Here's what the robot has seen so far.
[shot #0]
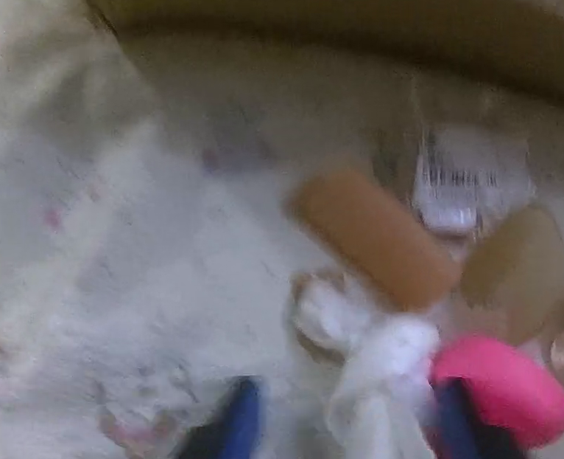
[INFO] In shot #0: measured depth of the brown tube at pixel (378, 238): 135 mm
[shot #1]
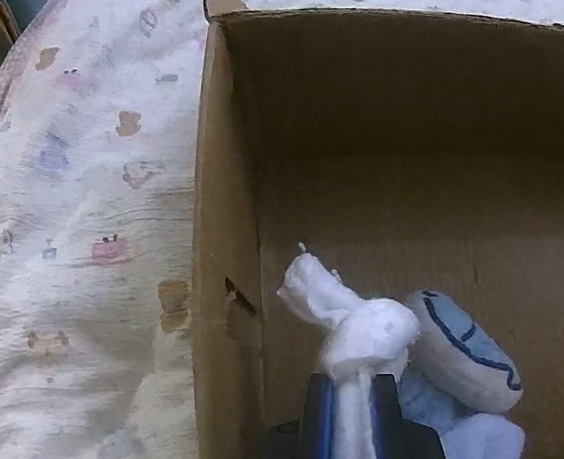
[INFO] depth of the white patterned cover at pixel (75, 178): 285 mm
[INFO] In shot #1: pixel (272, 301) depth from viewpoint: 211 mm
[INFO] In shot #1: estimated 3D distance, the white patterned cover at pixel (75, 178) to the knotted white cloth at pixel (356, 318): 237 mm
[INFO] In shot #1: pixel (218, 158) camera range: 139 mm
